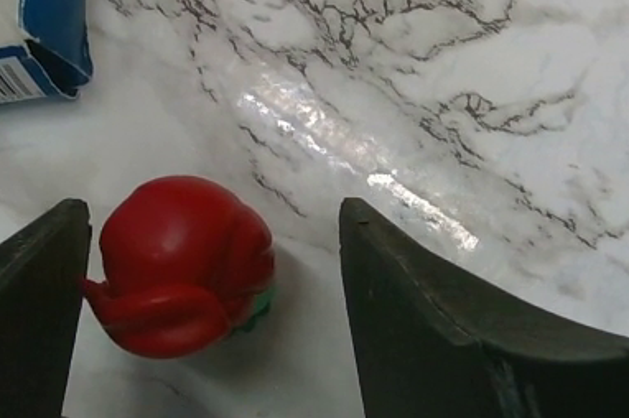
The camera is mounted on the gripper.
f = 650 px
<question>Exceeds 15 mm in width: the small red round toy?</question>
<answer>yes</answer>
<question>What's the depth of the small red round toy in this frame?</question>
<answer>around 116 mm</answer>
